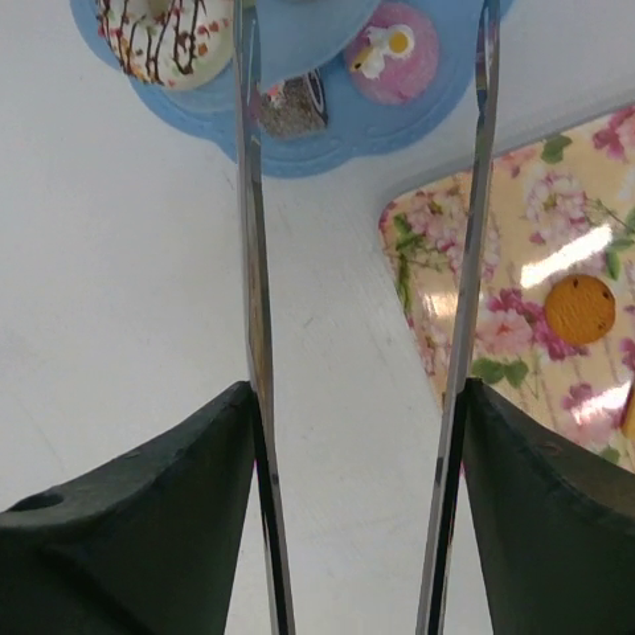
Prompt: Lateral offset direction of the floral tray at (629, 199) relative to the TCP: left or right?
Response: right

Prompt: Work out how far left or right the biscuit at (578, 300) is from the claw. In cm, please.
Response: right 13.3

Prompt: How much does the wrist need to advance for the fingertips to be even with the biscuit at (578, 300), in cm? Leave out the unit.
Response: 15.1

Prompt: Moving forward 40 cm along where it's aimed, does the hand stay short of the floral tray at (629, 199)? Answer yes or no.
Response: no

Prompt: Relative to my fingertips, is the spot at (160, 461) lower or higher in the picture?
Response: lower

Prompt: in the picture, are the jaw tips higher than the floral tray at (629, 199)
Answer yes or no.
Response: no

